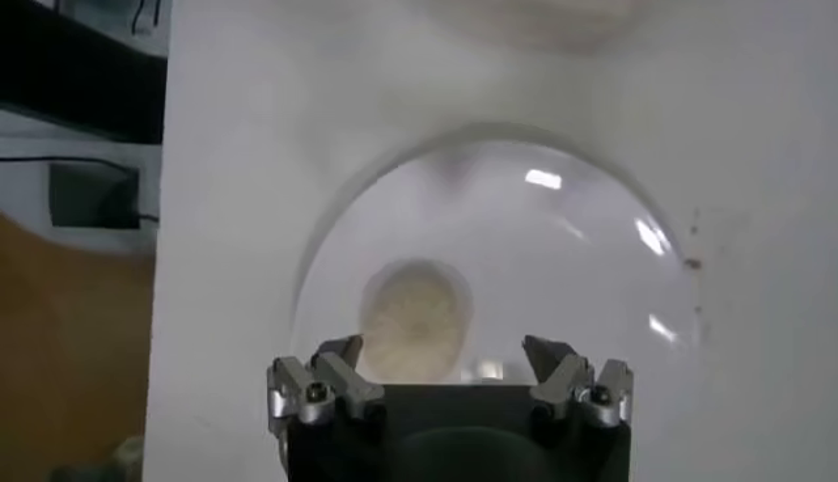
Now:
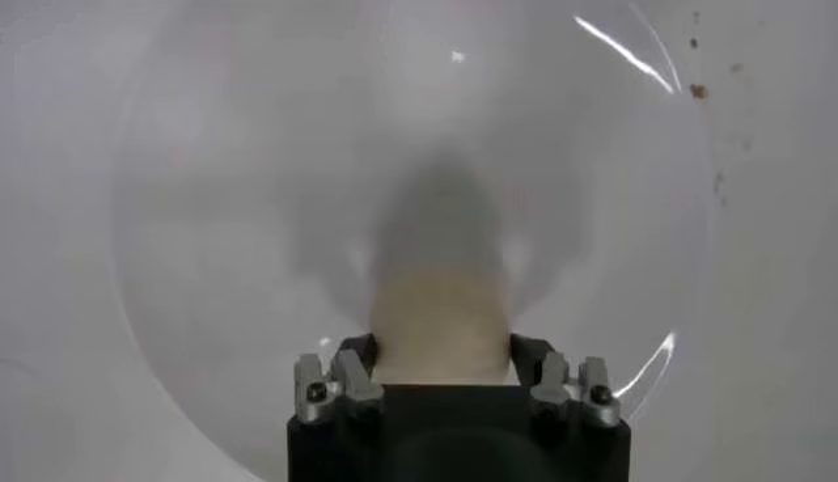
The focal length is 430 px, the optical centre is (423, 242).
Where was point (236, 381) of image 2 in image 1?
hidden
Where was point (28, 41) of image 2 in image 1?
[240, 199]
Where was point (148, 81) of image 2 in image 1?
[319, 231]
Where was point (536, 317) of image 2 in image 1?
hidden
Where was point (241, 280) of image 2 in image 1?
[372, 376]
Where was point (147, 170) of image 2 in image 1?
[315, 295]
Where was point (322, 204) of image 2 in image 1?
[434, 325]
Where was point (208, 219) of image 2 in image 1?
[353, 331]
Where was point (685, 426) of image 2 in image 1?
out of view
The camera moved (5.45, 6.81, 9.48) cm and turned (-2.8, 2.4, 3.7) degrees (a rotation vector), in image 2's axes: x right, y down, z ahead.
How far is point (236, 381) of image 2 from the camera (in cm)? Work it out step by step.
Match in image 1: hidden, so can't triangulate
Depth by eye ≈ 23.8 cm
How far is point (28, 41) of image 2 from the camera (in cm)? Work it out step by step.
Match in image 1: (240, 199)
Lens distortion: small
Corrected for the turn = (240, 199) rotated by (2.8, -2.4, -3.7) degrees = (214, 189)
Parallax in x = 214 − 28 = 186 px
Pixels from centre = 214 − 423 = -209 px
Depth = (focal length × move right − pixels from centre × move ahead) ÷ parallax = (430 × 5.45 − (-209) × 9.48) ÷ 186 = (2343.5 − (-1981.32)) ÷ 186 = 4324.82 ÷ 186 = 23.3 cm
